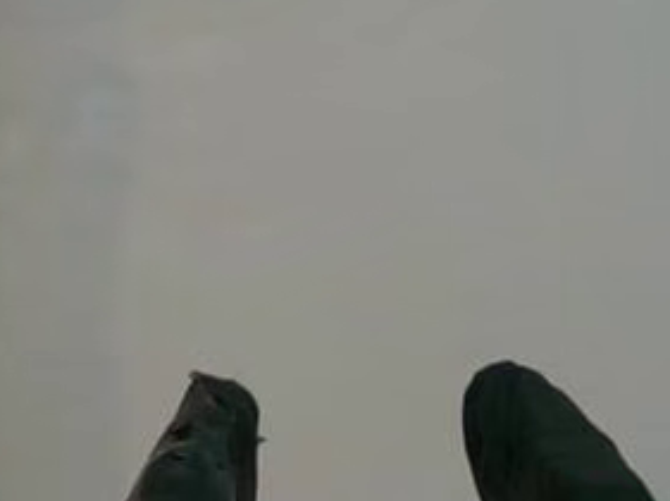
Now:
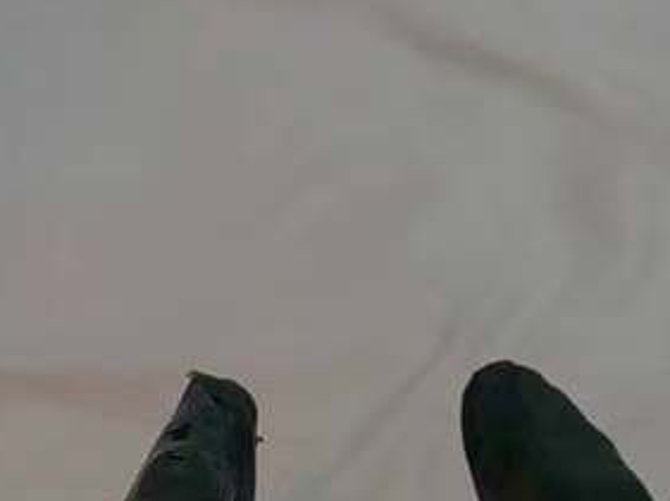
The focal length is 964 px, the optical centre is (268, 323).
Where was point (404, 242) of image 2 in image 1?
out of view
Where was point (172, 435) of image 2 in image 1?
on the gripper
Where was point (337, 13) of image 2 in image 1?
out of view
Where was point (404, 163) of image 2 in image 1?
out of view
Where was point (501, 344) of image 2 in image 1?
out of view
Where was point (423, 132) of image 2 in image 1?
out of view
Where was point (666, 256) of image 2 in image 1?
out of view
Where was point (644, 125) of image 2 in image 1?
out of view
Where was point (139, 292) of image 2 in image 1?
out of view
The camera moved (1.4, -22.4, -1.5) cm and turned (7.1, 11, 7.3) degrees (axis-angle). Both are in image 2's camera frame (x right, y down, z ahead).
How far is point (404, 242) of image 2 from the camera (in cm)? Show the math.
Match in image 1: out of view, so can't triangulate
Estimated depth ≈ 45.3 cm
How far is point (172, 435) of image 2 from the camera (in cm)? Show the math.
Match in image 1: it moves with the camera, so can't triangulate
Estimated depth ≈ 9.6 cm
